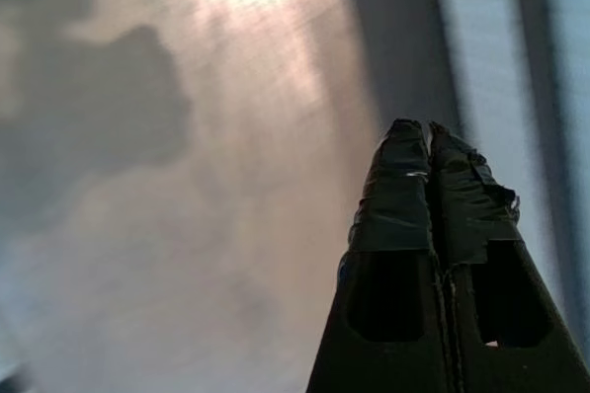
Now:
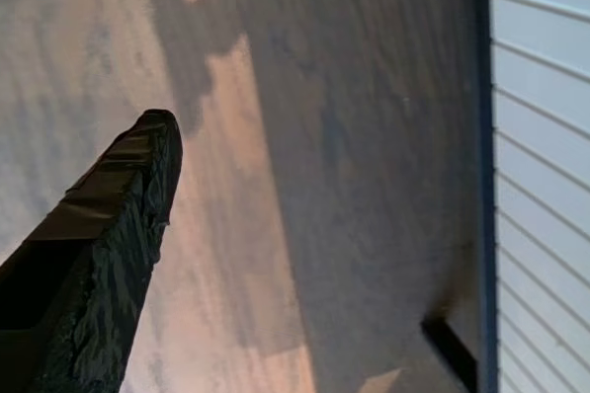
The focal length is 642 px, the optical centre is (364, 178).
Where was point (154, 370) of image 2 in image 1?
[269, 243]
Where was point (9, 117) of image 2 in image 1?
[176, 69]
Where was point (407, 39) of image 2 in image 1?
[415, 2]
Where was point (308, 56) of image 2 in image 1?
[351, 19]
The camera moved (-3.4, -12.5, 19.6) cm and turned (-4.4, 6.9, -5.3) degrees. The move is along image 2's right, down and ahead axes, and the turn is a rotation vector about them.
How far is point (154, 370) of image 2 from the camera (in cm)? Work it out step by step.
In image 1: (269, 243)
Lens distortion: small
Corrected for the turn = (269, 243) rotated by (4.4, -6.9, 5.3) degrees = (185, 182)
Disparity in y = 182 − 370 = -188 px
Pixels from centre = 182 − 178 = 4 px
Depth = (focal length × move down − pixels from centre × move ahead) ÷ disparity = (642 × (-12.5) − 4 × 19.6) ÷ (-188) = (-8025 − 78.4) ÷ (-188) = -8103.4 ÷ (-188) = 43.1 cm
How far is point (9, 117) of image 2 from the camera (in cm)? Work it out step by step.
In image 1: (176, 69)
Lens distortion: small
Corrected for the turn = (176, 69) rotated by (4.4, -6.9, 5.3) degrees = (99, -10)
Disparity in y = -10 − 117 = -127 px
Pixels from centre = -10 − 178 = -188 px
Depth = (focal length × move down − pixels from centre × move ahead) ÷ disparity = (642 × (-12.5) − (-188) × 19.6) ÷ (-127) = (-8025 − (-3684.8)) ÷ (-127) = -4340.2 ÷ (-127) = 34.2 cm
